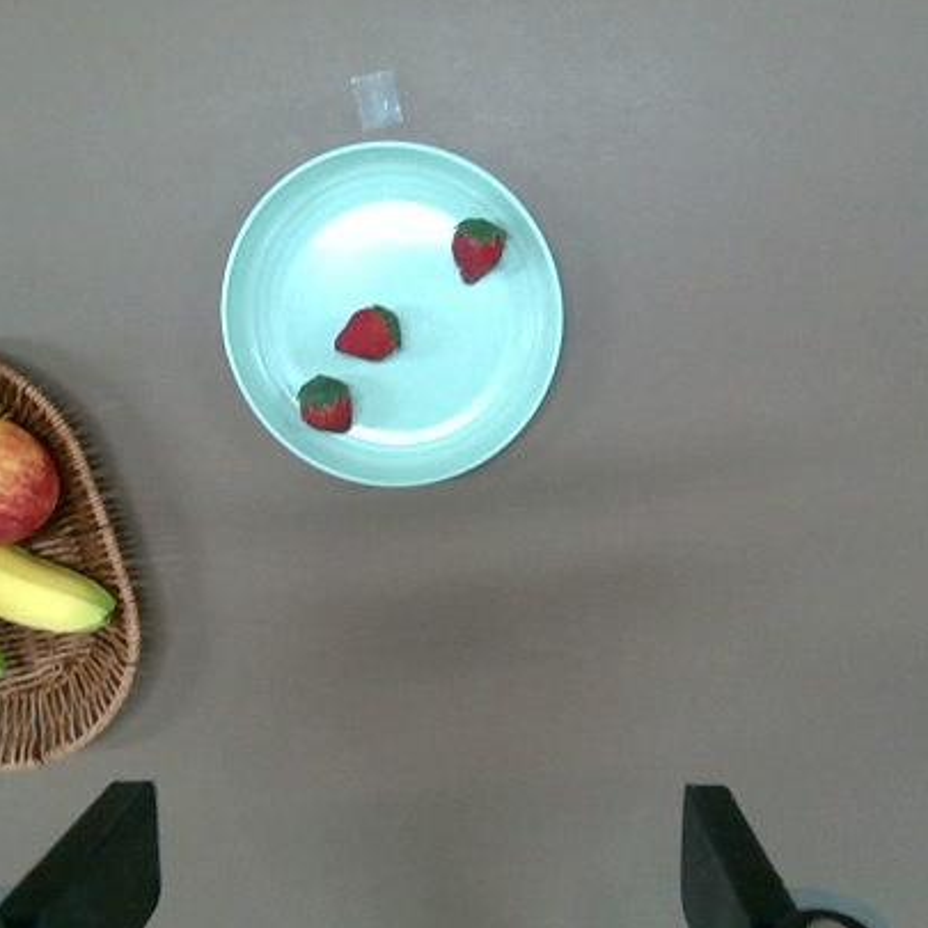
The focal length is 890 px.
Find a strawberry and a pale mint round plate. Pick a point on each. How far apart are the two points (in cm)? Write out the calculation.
Strawberry: at (372, 331), depth ≈ 51.0 cm
Pale mint round plate: at (347, 234), depth ≈ 52.3 cm
Gap in the image plane ≈ 6.1 cm
Depth gap = 52.3 − 51.0 = 1.3 cm
Distance = √(gap in the image plane² + depth gap²) = √(6.1² + 1.3²) = 6.2 cm
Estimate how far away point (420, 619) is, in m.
0.577
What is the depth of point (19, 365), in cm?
54.8
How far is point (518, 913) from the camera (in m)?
0.621
